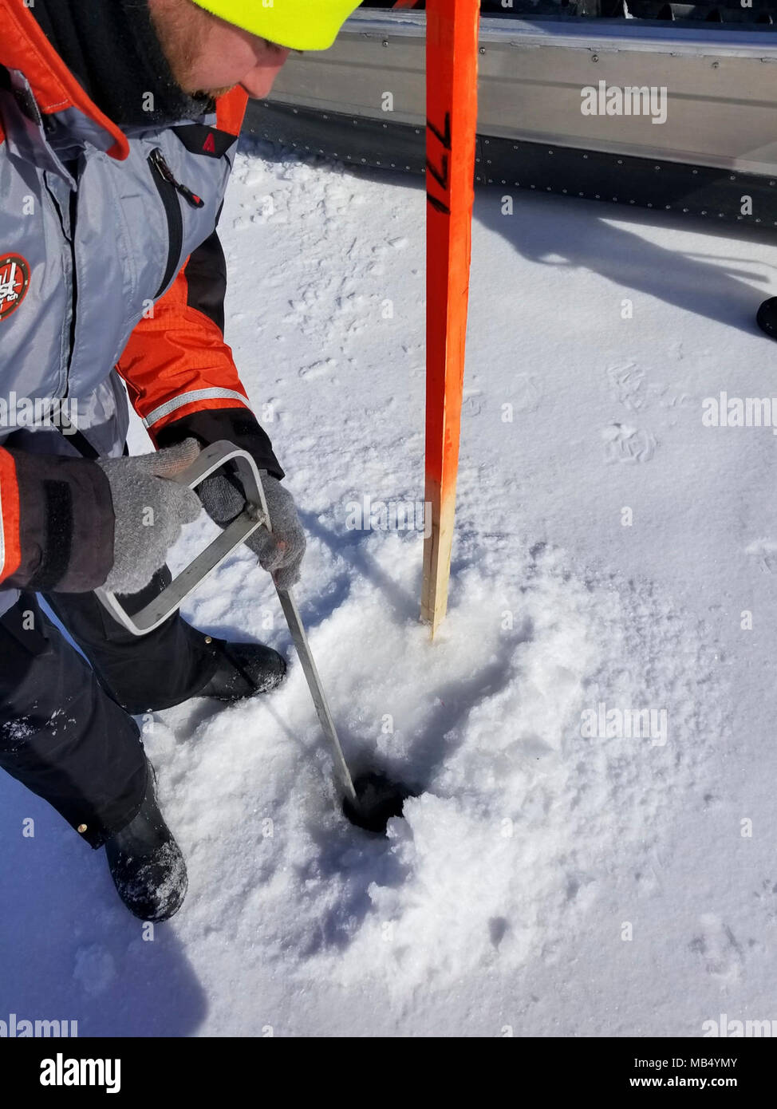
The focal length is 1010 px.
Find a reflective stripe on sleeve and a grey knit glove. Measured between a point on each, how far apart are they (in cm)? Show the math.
Reflective stripe on sleeve: at (192, 400), depth ≈ 120.5 cm
Grey knit glove: at (147, 511), depth ≈ 100.2 cm
Difference across the image ≈ 14.2 cm
Depth difference = 120.5 − 100.2 = 20.3 cm
Straight-line distance = √(difference across the image² + depth difference²) = √(14.2² + 20.3²) = 24.8 cm
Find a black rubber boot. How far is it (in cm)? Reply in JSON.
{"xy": [147, 862], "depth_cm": 129.9}
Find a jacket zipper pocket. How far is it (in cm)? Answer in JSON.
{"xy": [171, 211], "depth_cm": 105.2}
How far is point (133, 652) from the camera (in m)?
1.30
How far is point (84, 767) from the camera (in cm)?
122.1
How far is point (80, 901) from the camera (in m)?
1.34
